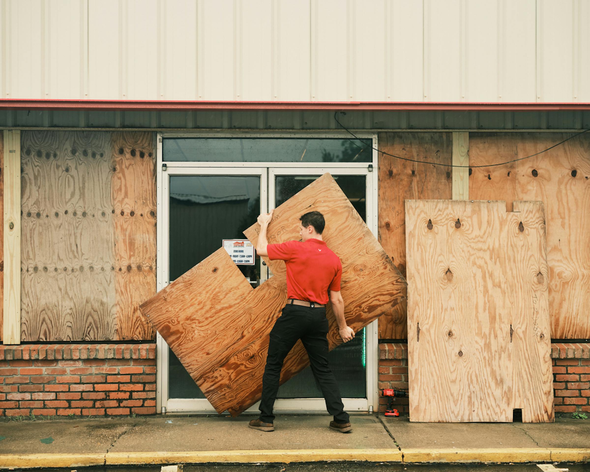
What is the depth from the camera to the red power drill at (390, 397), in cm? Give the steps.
Edges: (395, 389), (395, 416)
Physical span across the line of sight ≈ 29.6 cm
Span in the image = 416 - 389 = 27 px
Focal length ≈ 490 px
Depth = focal length · physical span / span in the image = 490 · 29.6 / 27 = 537.2 cm
